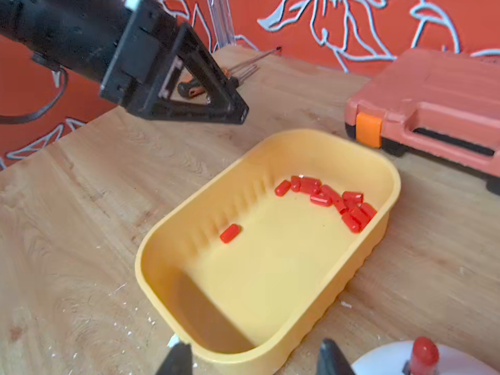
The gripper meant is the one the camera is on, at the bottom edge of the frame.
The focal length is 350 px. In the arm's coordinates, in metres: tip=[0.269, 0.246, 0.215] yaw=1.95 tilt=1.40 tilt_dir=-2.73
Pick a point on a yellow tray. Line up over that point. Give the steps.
Yellow tray: at (243, 295)
Where the gripper would land: below the picture
Error right in the picture ≈ -0.046 m
Error up in the picture ≈ 0.156 m
Picture right, in the arm's axes = (cos(yaw), sin(yaw)) = (cos(1.95), sin(1.95)) = (-0.370, 0.929)
Picture up, in the arm's axes = (-sin(yaw), cos(yaw)) = (-0.929, -0.370)
Move = error right × picture right + error up × picture up = -0.046 × (-0.370, 0.929) + 0.156 × (-0.929, -0.370) = (-0.128, -0.100) m
New position = tip + move = (0.269, 0.246) + (-0.128, -0.100) = (0.141, 0.146) m
Length of the move = √((-0.128)² + (-0.100)²) = 0.162 m
Already lined up (within 0.02 m)? 0.162 ≥ 0.02, so no
